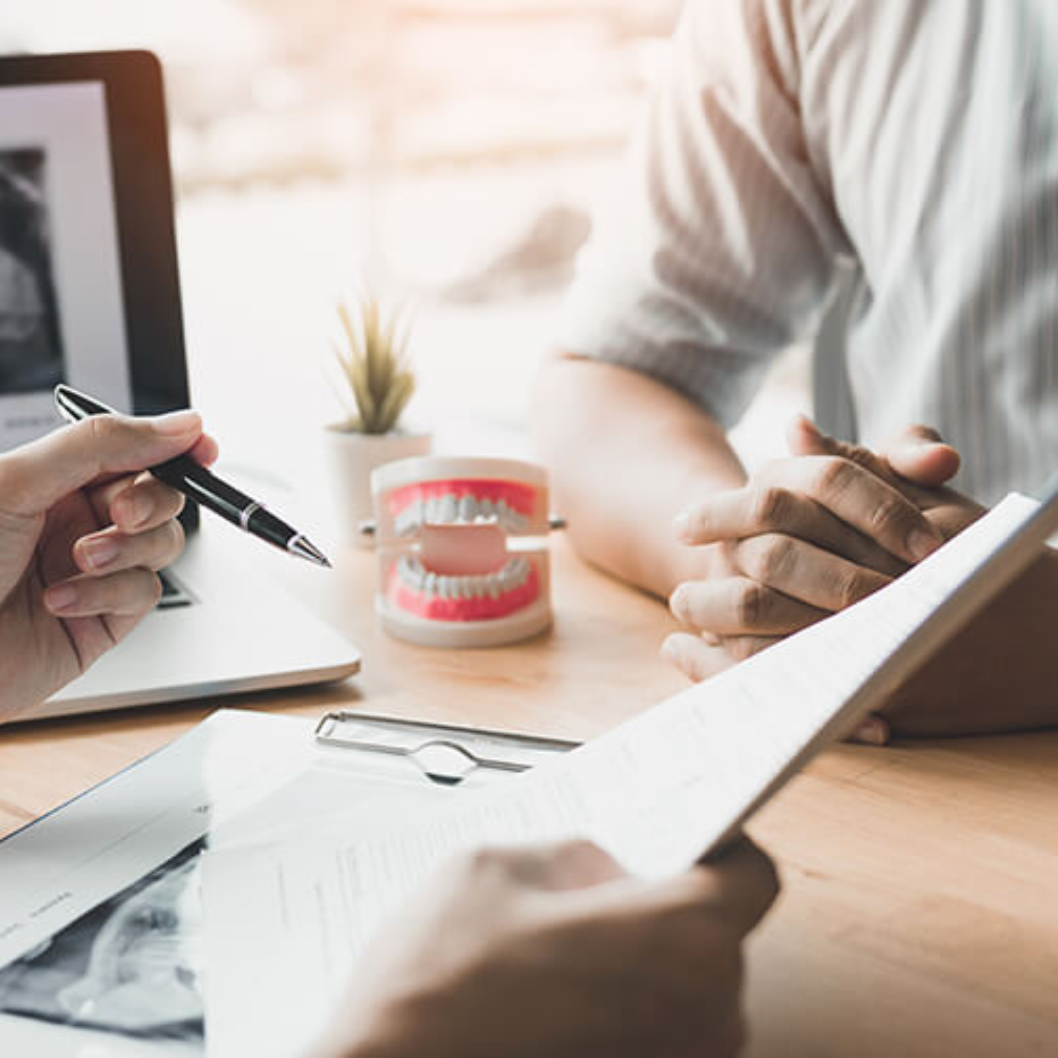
which one closer to camera, the metal paper clip or the white ceramic pot?

the metal paper clip

Tell which is farther away: the surface at (807, 899) or the dental teeth model.

the dental teeth model

Distance between the black pen @ (204, 485) and the white ceramic pot @ (360, 471) please
Roughly is fine.

approx. 28 cm

Is it the case that the surface at (924, 355) is closer to the camera than the black pen @ (204, 485)? Yes or no?

no

please estimate depth for the surface at (1027, 450)
Roughly is fine.

approx. 114 cm

How far is it from the metal paper clip @ (439, 744) over to the dental teeth model @ (462, 551)? Roughly is fine.

approx. 17 cm

the camera and the surface at (796, 112) less than 300 cm apart? Yes or no?

yes

